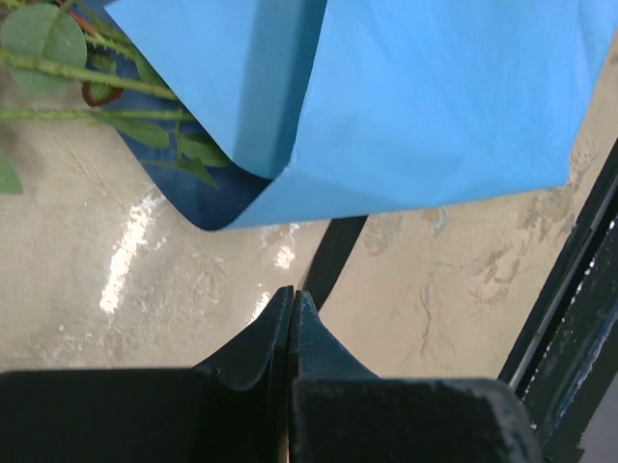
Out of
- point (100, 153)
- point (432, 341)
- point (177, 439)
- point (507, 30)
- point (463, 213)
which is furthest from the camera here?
point (432, 341)

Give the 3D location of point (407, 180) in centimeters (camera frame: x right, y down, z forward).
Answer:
(5.4, -3.1, 22.0)

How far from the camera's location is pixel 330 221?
0.273m

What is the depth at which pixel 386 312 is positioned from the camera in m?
0.308

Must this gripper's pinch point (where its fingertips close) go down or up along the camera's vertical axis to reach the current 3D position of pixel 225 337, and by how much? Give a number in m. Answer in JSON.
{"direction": "down", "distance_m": 0.050}

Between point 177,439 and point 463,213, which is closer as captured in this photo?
point 177,439

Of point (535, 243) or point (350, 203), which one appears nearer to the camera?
point (350, 203)

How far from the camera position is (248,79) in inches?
8.00

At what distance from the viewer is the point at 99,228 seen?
0.230 meters

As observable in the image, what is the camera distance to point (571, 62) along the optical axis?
28.7 cm

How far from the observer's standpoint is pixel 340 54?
0.169 metres

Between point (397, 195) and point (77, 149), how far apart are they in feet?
0.619

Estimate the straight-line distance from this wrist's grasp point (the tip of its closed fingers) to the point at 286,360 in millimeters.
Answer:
67

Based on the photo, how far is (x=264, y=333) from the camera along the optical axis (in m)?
0.097

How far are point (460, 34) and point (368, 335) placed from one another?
0.224 meters

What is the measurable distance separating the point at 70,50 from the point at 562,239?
398 mm

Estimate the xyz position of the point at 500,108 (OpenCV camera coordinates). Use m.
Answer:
(0.128, -0.087, 0.257)

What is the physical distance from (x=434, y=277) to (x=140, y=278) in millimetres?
224

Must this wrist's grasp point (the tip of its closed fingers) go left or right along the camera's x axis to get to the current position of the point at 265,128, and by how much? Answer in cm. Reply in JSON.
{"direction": "left", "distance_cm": 2.0}

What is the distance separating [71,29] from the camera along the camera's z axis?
0.179m

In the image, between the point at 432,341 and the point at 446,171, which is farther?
the point at 432,341

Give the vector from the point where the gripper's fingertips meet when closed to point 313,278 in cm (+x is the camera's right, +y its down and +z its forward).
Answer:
(0.7, 0.8, 13.1)

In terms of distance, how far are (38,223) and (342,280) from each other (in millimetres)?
201

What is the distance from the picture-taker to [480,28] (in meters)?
0.233

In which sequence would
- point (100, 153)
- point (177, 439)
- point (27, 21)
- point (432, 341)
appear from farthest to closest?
point (432, 341)
point (100, 153)
point (27, 21)
point (177, 439)

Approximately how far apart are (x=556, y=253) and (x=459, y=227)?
0.118 m

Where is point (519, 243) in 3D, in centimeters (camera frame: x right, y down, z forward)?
(18.1, 0.8, 33.2)
